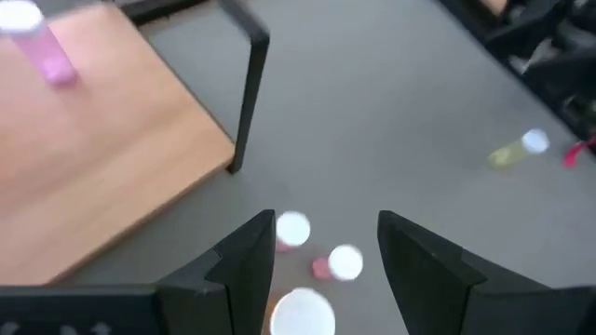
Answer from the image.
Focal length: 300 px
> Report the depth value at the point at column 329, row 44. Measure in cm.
40.3 cm.
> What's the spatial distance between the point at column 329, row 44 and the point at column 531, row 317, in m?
0.406 m.
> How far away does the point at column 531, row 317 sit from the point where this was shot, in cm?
4.4 cm.
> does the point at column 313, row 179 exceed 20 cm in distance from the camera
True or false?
True.
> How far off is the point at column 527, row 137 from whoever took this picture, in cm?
34.3 cm.
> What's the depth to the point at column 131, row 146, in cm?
24.6 cm.
